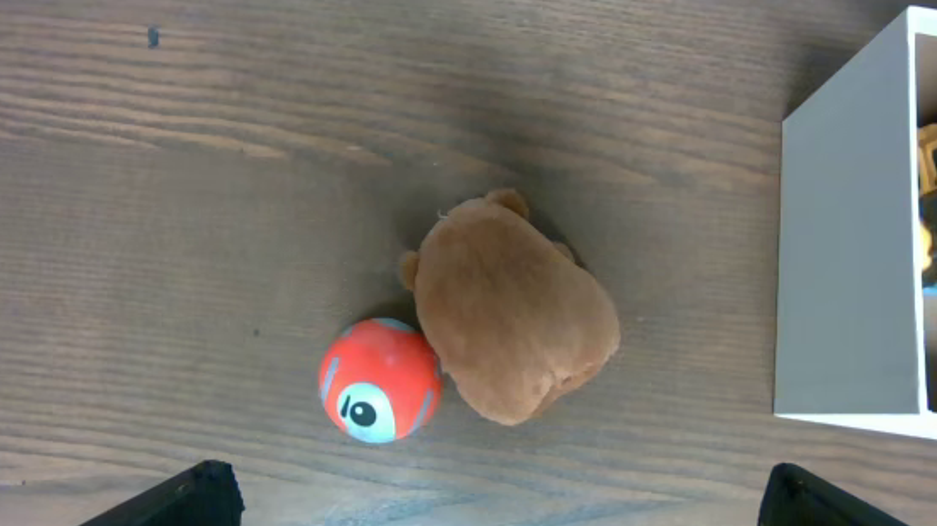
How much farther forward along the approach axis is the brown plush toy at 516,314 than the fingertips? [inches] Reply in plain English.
The forward distance from the fingertips along the gripper's axis to the brown plush toy at 516,314 is 5.1 inches.

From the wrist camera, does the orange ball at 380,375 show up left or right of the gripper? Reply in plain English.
To reach the orange ball at 380,375, the hand has to go left.

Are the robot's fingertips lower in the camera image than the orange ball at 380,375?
Yes.

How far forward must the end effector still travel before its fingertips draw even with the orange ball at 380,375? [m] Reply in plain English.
In the pointing direction, the distance still to close between the jaws and the orange ball at 380,375 is 0.134 metres.

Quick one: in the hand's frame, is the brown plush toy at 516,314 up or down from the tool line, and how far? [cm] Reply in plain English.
The up/down offset of the brown plush toy at 516,314 from the tool axis, in the end effector's frame, is 3.3 centimetres down.

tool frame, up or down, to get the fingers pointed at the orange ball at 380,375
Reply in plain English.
To aim directly at the orange ball at 380,375, the end effector must shift, in its own frame, down.

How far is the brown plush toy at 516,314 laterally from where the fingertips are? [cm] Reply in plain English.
The left/right gap between the gripper fingers and the brown plush toy at 516,314 measures 1.0 centimetres to the right.

